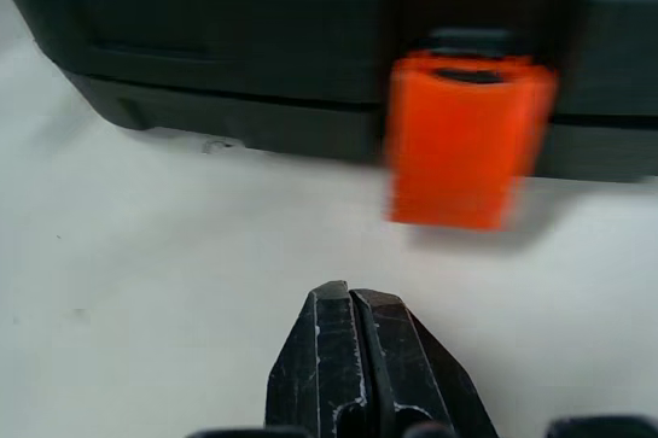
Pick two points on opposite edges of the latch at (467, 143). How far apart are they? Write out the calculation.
Actual size ≈ 3.4 cm
Opposite edges: (461, 228), (475, 58)
Size in pixels = √((475 - 461)² + (228 - 58)²) = 171 px
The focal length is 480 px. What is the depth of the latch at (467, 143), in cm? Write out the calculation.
Depth = focal length × actual size / size in pixels = 480 × 3.4 / 171 = 9.5 cm
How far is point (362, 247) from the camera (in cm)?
12.1
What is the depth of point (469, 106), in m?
0.087
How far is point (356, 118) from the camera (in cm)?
11.6
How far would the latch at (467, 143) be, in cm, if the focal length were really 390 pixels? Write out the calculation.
Depth = focal length × actual size / size in pixels = 390 × 3.4 / 171 = 7.8 cm
